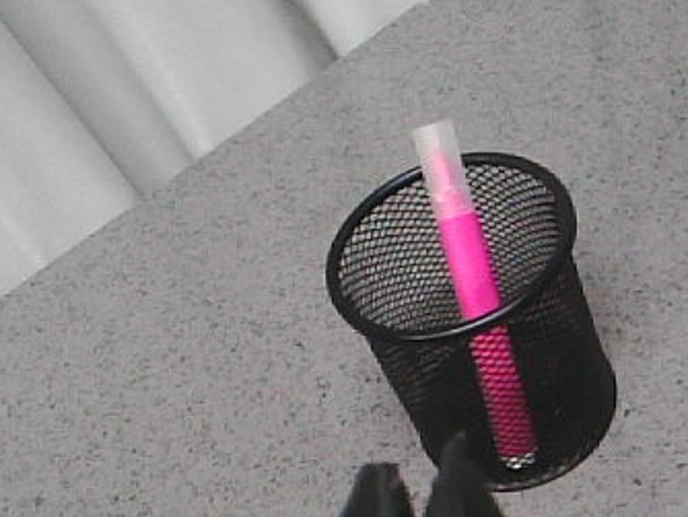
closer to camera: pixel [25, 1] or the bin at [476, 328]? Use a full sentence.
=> In the comparison between pixel [25, 1] and the bin at [476, 328], the closer to the camera is the bin at [476, 328].
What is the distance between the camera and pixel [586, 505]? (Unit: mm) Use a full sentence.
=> From the viewpoint of this photo, pixel [586, 505] is 362 mm away.
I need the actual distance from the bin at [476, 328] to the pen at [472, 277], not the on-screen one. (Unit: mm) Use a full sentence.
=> The estimated distance from the pen at [472, 277] to the bin at [476, 328] is 42 mm.
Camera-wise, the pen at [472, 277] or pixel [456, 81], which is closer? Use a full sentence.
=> Out of the pen at [472, 277] and pixel [456, 81], closest to the camera is the pen at [472, 277].
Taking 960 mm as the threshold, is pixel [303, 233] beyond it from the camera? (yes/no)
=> No
